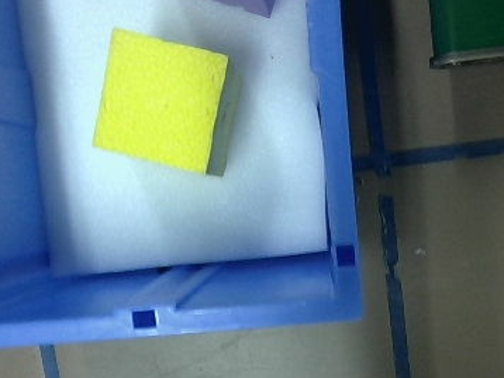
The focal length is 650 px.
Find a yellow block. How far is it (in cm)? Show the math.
Pixel: (162, 96)
Edge pixels: (146, 158), (174, 43)
Apparent size = √((174 − 146)² + (158 − 43)²) = 118 px
Physical size ≈ 6.0 cm
Distance from the camera = focal length × physical size / apparent size = 650 × 6.0 / 118 = 33.1 cm
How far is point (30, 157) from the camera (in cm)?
39.1
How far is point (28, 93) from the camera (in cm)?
39.0
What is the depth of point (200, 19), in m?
0.388
